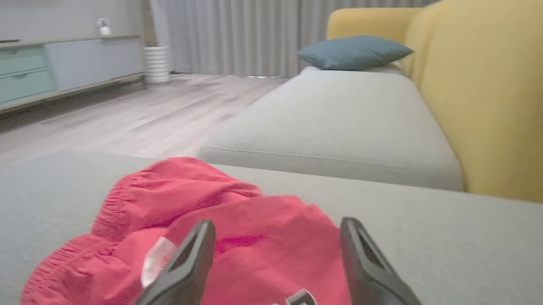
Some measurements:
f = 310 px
<question>Need to know the nearer one: the red garment at (260, 280) or the spot at pixel (507, 290).</question>
<answer>The red garment at (260, 280), by the look of it.</answer>
<question>Give me the range from the camera to the spot at pixel (198, 181).</question>
<answer>0.27m or so.</answer>
<question>Check which of the spot at pixel (381, 27) and the spot at pixel (104, 117) is farther from the camera.</question>
<answer>I think the spot at pixel (381, 27).</answer>
<question>Estimate the distance from the camera to the spot at pixel (53, 64).</question>
<answer>That's 2.26m.</answer>
<question>Which is farther from the spot the photo was taken from, the spot at pixel (205, 74) or the spot at pixel (105, 295)?</question>
<answer>My answer is the spot at pixel (205, 74).</answer>
<question>Give me the direct distance from the spot at pixel (104, 117) to the spot at pixel (381, 27).</question>
<answer>Approximately 2.21m.</answer>
<question>What's the as-the-crow-flies distance from the spot at pixel (198, 181) to the red garment at (260, 280)?</question>
<answer>It's about 0.12m.</answer>
<question>How far apart are the spot at pixel (53, 64) and the spot at pixel (105, 295) in real space, point to point?</question>
<answer>It's about 2.61m.</answer>
